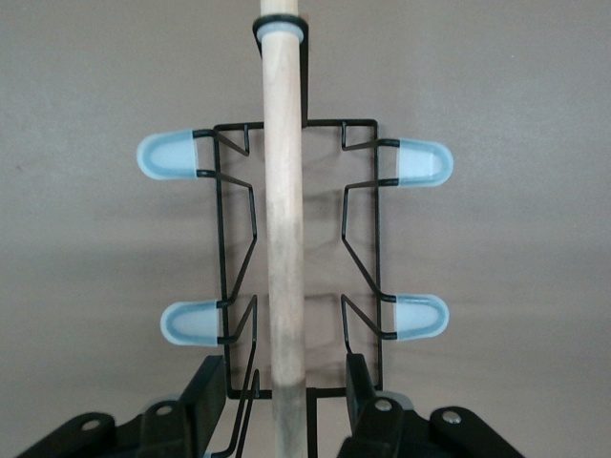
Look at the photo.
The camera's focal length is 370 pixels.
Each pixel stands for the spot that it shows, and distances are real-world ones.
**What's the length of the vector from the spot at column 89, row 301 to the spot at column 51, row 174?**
11.2 cm

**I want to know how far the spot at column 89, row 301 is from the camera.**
31.4 cm

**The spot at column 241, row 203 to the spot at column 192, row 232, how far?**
4.8 cm

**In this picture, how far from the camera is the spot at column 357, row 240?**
31.0 cm

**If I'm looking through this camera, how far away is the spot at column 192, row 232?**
31.0 cm

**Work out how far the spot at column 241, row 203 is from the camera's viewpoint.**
30.8 cm

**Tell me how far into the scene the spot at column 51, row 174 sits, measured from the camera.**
30.6 cm

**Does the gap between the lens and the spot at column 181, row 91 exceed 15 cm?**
yes

